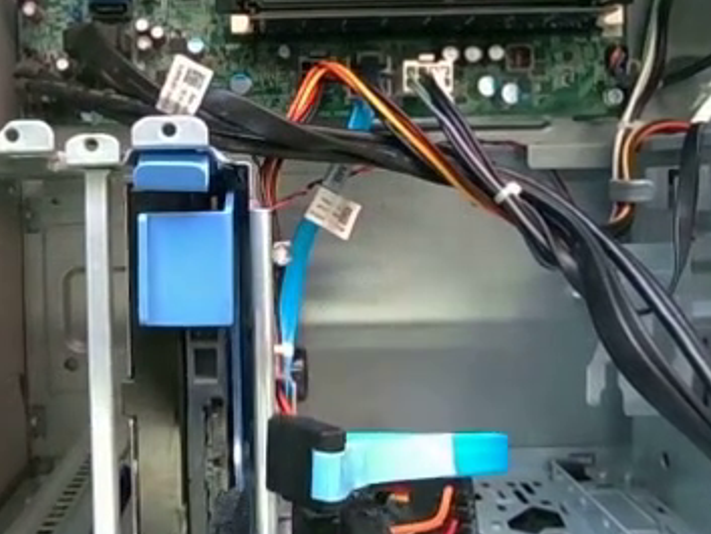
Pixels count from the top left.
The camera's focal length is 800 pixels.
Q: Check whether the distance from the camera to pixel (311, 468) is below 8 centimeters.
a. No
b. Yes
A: a.
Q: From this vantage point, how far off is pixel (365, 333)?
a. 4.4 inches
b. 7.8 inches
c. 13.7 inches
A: c.
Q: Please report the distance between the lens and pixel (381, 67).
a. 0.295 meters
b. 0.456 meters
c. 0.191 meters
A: a.
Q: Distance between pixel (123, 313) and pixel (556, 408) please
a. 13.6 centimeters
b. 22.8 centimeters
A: b.
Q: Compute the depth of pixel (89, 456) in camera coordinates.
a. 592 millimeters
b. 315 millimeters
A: b.
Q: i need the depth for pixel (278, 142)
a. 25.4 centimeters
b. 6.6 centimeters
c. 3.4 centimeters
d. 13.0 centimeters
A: a.
